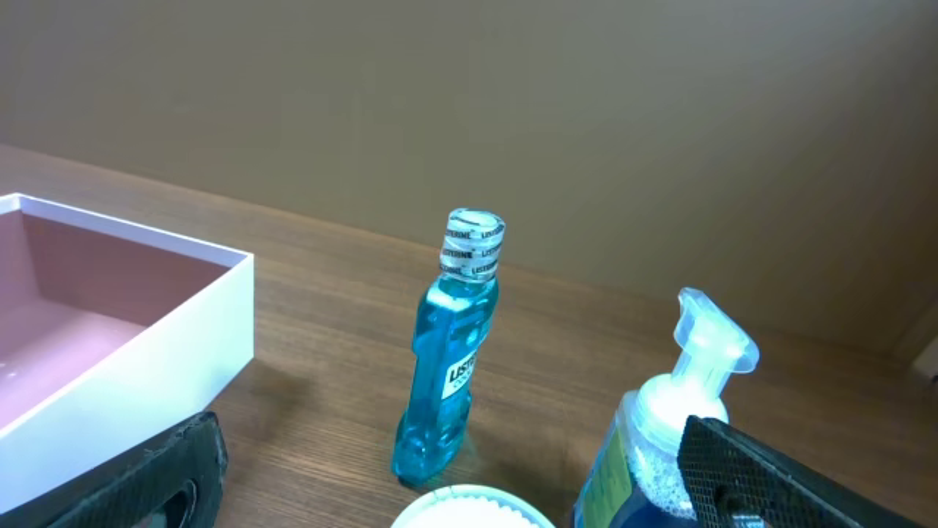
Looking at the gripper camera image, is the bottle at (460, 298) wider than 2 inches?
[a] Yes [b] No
[b]
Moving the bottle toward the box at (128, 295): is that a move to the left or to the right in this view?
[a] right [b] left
[b]
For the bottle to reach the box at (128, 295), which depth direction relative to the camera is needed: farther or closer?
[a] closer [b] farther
[b]
